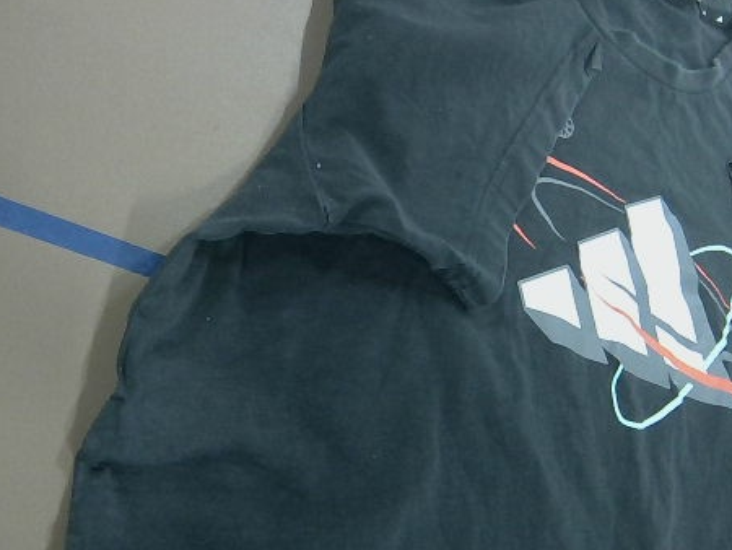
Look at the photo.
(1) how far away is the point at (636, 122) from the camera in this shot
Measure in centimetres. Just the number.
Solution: 45.8
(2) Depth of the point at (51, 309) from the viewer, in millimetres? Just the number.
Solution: 251
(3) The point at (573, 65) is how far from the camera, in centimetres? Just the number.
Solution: 43.3
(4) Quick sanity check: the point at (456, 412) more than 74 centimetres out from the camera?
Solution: no
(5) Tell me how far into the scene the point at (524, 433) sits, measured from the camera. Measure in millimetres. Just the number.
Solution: 346
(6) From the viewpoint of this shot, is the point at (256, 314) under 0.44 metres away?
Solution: yes
